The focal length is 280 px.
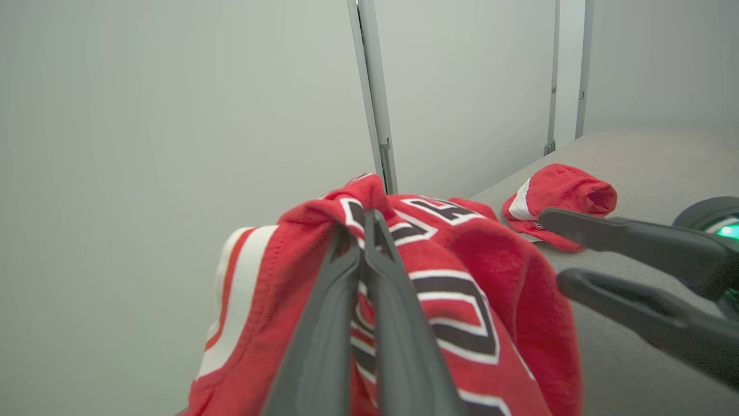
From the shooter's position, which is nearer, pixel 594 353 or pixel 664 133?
pixel 594 353

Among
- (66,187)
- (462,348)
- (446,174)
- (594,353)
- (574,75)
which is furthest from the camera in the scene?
(574,75)

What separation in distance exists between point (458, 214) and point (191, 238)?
2.009 feet

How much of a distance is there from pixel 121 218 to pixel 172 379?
1.261 feet

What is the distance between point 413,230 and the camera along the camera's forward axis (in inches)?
4.18

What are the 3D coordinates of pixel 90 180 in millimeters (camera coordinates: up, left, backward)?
(32, 469, -455)

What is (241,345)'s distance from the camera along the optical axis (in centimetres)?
9.6

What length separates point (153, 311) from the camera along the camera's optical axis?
0.558 metres

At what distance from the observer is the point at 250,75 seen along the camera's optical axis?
0.570 meters

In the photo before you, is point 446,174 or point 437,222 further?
point 446,174

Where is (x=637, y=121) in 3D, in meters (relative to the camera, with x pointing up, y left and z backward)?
(0.304, -1.045, -1.061)

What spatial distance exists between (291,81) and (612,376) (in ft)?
2.466

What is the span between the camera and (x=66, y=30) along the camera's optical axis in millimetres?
396

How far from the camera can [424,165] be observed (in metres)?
0.948

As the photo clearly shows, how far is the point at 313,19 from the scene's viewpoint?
24.40 inches

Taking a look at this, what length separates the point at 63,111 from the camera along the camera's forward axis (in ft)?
1.365

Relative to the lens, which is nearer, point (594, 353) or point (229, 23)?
point (594, 353)

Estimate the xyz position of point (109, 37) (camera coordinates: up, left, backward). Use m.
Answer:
(0.260, 0.418, -0.430)

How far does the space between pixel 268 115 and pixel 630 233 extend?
2.055 ft

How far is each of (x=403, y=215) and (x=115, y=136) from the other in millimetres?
577

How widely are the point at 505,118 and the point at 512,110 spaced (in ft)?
0.203

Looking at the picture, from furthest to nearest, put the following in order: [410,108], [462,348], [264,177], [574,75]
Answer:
[574,75], [410,108], [264,177], [462,348]

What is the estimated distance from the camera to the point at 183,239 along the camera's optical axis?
1.845 feet
